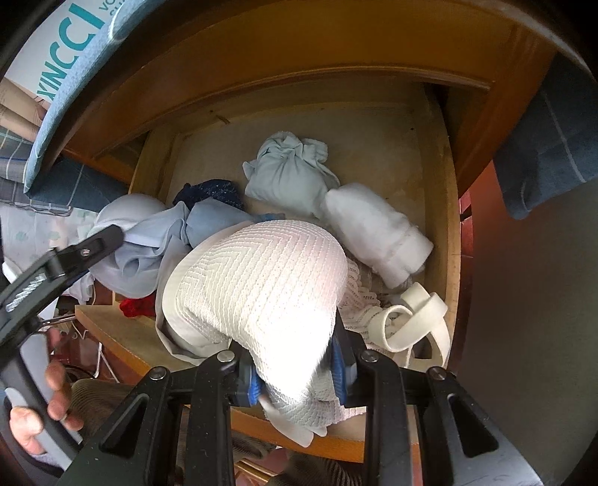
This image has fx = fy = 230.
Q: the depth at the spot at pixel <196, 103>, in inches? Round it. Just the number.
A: 5
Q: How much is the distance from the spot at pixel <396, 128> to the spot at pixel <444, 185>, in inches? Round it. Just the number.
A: 5
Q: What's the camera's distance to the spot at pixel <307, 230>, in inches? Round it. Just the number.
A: 5
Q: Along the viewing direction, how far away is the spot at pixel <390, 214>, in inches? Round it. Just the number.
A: 6
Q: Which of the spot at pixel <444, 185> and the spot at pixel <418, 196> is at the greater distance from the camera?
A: spot at pixel <418, 196>
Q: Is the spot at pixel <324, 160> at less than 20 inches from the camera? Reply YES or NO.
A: YES
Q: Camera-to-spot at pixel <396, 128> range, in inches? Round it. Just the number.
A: 8
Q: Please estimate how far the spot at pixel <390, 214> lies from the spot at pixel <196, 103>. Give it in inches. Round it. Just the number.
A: 6
